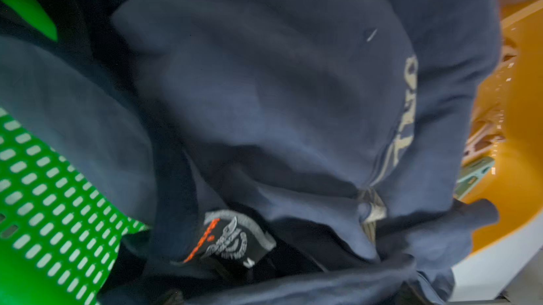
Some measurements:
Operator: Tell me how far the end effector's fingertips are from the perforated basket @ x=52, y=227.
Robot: I'd put it at 14.5 centimeters.
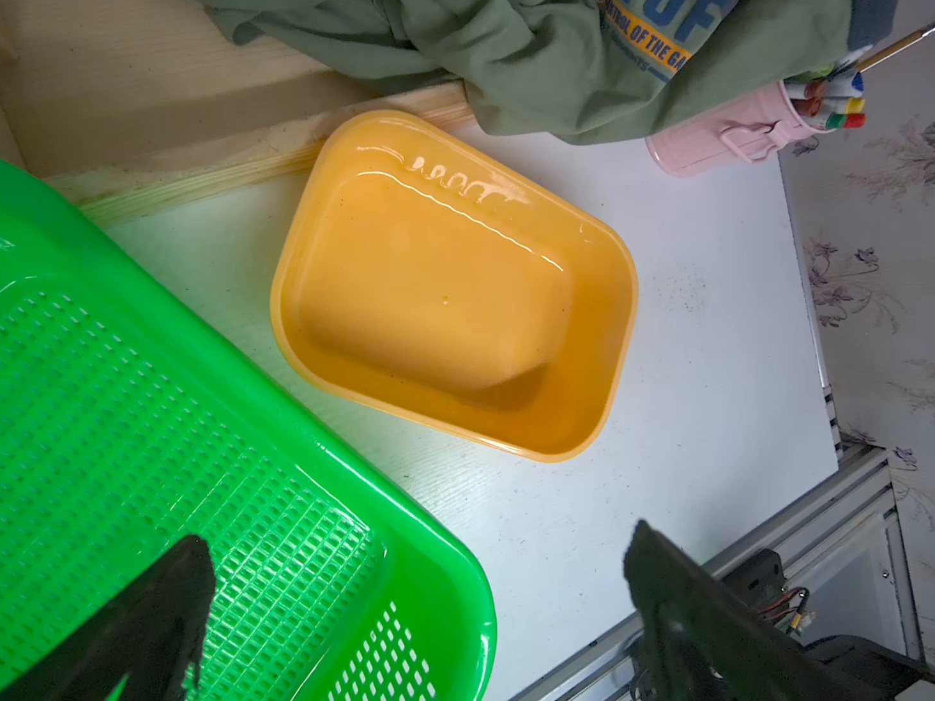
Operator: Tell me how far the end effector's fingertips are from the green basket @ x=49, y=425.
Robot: I'd put it at 27.1 centimeters.
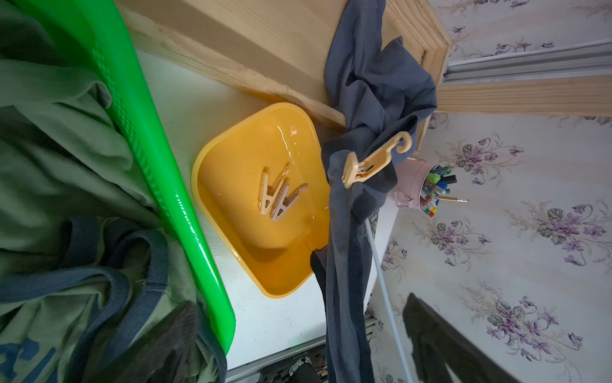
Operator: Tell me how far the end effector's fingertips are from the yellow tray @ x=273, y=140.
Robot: I'd put it at 25.4 centimeters.
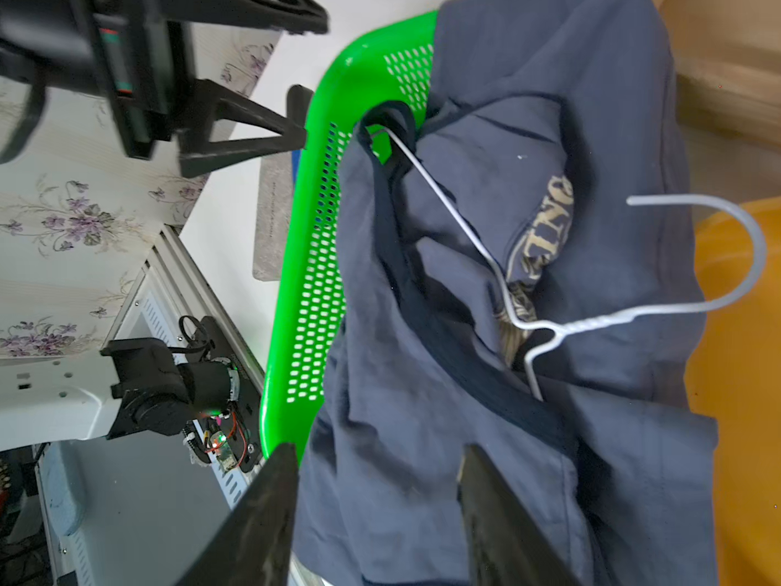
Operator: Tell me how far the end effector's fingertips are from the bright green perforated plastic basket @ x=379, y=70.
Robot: I'd put it at 32.7 centimeters.
